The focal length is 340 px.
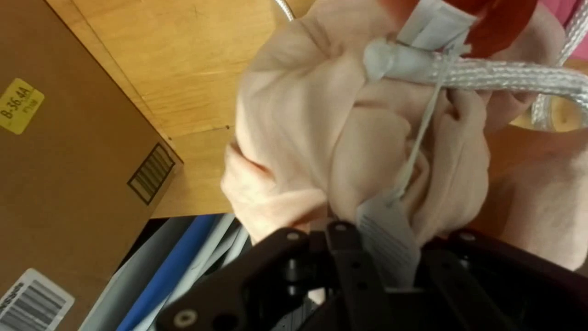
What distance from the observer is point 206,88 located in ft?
1.228

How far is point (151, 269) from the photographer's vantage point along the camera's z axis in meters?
1.181

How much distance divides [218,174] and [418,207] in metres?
0.371

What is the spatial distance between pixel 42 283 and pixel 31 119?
0.463 ft

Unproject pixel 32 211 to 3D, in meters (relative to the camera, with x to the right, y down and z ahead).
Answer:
(-0.221, 0.037, 0.284)

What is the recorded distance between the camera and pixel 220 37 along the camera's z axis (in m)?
0.330

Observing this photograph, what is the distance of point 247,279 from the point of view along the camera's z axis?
0.318 feet

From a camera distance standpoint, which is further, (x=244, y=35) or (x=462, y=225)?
(x=244, y=35)

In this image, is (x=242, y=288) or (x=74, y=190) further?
(x=74, y=190)

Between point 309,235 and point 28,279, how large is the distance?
270 mm

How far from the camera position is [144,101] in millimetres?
402

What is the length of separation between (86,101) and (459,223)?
1.196 feet

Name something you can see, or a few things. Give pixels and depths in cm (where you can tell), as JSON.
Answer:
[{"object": "white tag", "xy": [390, 234], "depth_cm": 12.1}, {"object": "thick white cord", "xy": [496, 74]}]

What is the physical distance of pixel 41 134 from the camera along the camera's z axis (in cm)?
30.2

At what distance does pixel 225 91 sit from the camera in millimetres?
371

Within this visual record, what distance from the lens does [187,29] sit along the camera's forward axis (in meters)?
0.331

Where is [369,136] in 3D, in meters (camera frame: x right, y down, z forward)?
(0.030, -0.013, 0.136)

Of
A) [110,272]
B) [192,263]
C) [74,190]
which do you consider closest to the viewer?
[74,190]
